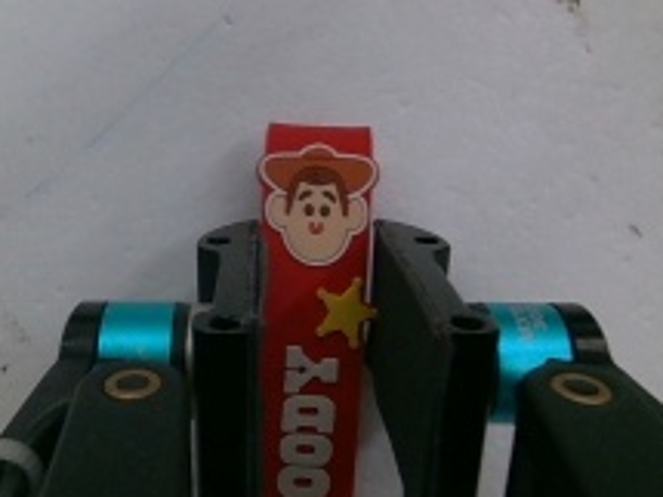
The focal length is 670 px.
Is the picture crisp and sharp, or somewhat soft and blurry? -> Somewhat soft and blurry
Need the farther of the spot at pixel (430, 143) and the spot at pixel (297, 276) from the camera. -> spot at pixel (430, 143)
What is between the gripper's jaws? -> A red strap with a cartoon cowboy
Range to the spot at pixel (309, 273)? (in cm) Just the number. -> 8.6
So how far away from us is the spot at pixel (510, 368) in this picture? (in cm) Just the number. -> 7.8
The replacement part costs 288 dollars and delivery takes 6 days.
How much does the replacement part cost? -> The replacement part costs 288 dollars.
Distance of the red Woody strap located at (312, 371) from the lens? (in cm) Just the number. -> 8.7
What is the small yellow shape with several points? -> A sheriff's star
